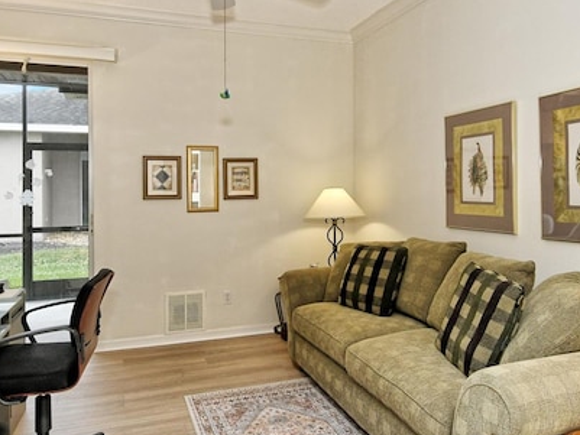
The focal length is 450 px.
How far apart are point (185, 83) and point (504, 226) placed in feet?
9.39

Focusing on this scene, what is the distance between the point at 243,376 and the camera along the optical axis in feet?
11.0

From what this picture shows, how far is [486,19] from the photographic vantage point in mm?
2944

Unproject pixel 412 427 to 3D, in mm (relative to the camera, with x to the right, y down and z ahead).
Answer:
(524, 902, 1985)

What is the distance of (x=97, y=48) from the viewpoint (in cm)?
367

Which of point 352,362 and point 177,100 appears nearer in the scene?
point 352,362

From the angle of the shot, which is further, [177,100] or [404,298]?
[177,100]

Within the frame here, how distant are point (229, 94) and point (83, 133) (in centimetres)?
135

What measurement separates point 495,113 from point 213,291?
2748 millimetres

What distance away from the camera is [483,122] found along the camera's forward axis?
9.85ft

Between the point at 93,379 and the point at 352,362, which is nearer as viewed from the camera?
the point at 352,362

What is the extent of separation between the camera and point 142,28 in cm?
388

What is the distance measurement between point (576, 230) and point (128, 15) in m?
3.67

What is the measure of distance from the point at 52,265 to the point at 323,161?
2716mm

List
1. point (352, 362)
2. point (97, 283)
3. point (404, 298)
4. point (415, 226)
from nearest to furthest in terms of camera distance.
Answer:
point (97, 283)
point (352, 362)
point (404, 298)
point (415, 226)

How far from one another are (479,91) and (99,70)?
3.02 m

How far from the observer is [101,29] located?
3761mm

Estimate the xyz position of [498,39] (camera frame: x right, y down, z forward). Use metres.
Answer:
(1.30, -1.12, 2.87)

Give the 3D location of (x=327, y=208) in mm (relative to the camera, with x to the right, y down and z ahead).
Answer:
(328, -81, 4053)

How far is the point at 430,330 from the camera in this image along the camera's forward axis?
8.99 ft

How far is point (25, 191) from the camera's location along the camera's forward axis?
369cm

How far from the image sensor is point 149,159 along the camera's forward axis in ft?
12.9

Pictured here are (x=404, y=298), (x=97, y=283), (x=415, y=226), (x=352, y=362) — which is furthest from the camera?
(x=415, y=226)
